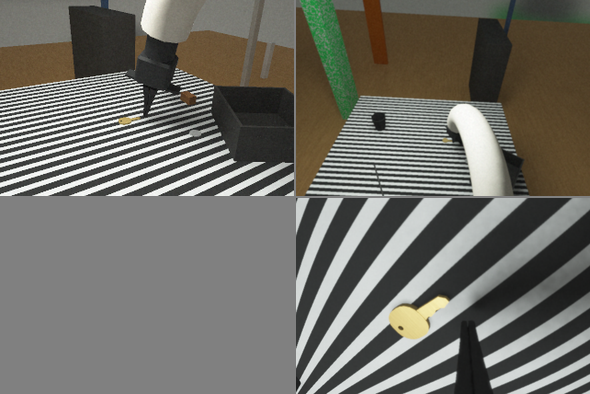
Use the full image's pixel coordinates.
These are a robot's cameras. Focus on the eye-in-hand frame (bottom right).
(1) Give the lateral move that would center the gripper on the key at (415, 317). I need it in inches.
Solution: 1.2 inches to the left.
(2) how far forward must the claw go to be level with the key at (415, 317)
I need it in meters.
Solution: Roughly 0.014 meters.
